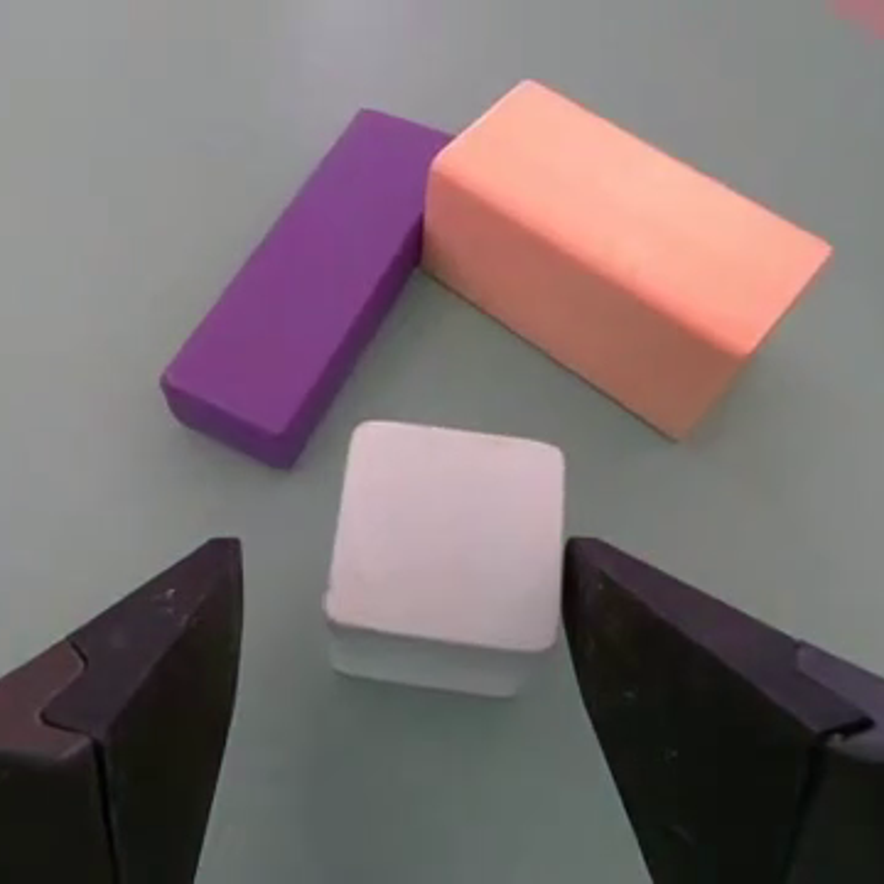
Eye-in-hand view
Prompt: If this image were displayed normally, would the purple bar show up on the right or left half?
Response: left

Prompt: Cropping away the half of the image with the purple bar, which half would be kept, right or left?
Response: right

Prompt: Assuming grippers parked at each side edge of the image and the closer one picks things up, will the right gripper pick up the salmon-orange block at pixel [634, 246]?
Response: yes

